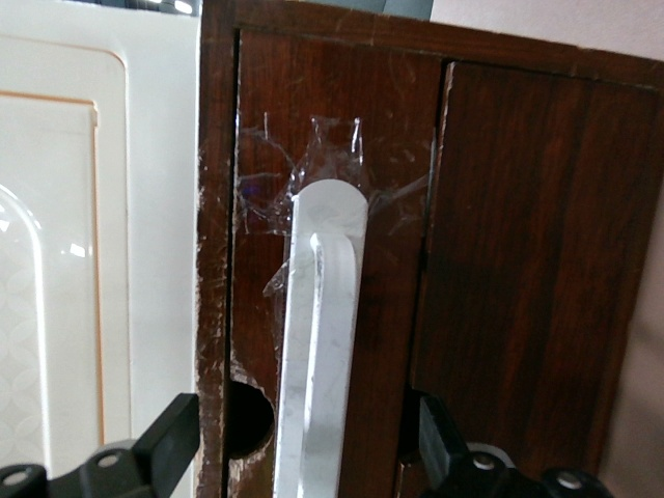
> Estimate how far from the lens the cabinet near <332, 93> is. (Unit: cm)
15.4
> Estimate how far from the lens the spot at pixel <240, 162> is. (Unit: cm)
15.5
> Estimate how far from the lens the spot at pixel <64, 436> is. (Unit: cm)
17.8
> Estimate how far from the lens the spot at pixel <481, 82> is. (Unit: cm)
16.2
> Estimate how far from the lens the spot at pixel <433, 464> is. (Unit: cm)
12.7
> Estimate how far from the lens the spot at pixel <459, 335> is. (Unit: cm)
18.5
